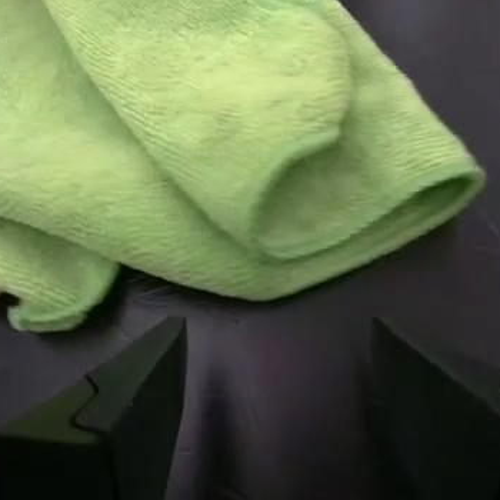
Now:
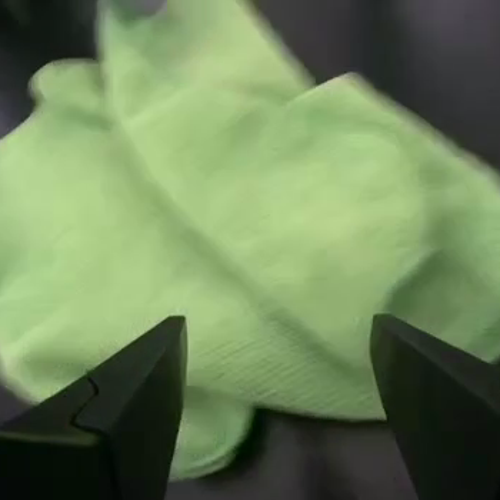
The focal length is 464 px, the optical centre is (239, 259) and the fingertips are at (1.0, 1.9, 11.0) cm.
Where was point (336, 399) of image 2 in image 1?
[207, 269]
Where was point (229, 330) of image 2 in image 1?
[105, 182]
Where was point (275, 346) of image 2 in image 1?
[153, 206]
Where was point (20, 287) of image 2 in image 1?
out of view
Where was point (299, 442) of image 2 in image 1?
[163, 310]
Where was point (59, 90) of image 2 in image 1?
out of view
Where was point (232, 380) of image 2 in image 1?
[97, 233]
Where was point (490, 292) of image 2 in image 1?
[377, 191]
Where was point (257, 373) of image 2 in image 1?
[128, 230]
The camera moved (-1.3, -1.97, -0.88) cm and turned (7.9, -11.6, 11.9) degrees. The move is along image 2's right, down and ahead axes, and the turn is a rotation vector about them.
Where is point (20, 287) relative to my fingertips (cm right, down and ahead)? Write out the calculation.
In image 1: out of view, so can't triangulate
Estimated depth ≈ 20.7 cm
Right of the camera = (x - centre x) · depth / focal length = (20 - 239) · 20.7 / 464 = -9.8 cm
Down from the camera = (y - centre y) · depth / focal length = (287 - 259) · 20.7 / 464 = 1.2 cm
From the fingertips = (right, down, depth) - fingertips = (-9.8, 1.2, 20.7) - (1.0, 1.9, 11.0) = (-10.8, -0.7, 9.7) cm
If I closed now, would that point be between the fingertips? no
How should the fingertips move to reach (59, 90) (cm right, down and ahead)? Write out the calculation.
In image 1: out of view, so can't triangulate
Estimated depth ≈ 27.7 cm
Right of the camera = (x - centre x) · depth / focal length = (59 - 239) · 27.7 / 464 = -10.7 cm
Down from the camera = (y - centre y) · depth / focal length = (90 - 259) · 27.7 / 464 = -10.1 cm
From the fingertips = (right, down, depth) - fingertips = (-10.7, -10.1, 27.7) - (1.0, 1.9, 11.0) = (-11.7, -12.0, 16.7) cm
If I closed now, would that point be between the fingertips? no
